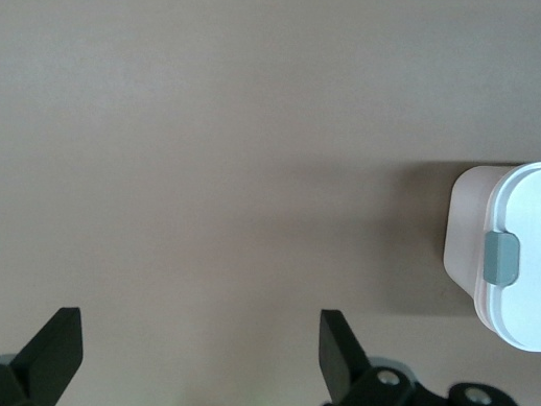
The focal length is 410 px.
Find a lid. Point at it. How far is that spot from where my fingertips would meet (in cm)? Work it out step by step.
Where the fingertips would meet: pixel (200, 331), depth ≈ 16.4 cm
Lid: pixel (520, 239), depth ≈ 49.6 cm
Forward = object depth - fingertip depth = 49.6 - 16.4 = 33.2 cm
Right of the fingertips ≈ 37.5 cm
Down from the fingertips ≈ 1.3 cm
Straight-line distance = √(forward² + right² + down²) = √(33.2² + 37.5² + 1.3²) = 50.1 cm
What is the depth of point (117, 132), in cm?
62.9
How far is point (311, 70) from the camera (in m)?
0.617
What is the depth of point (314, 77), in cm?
61.9
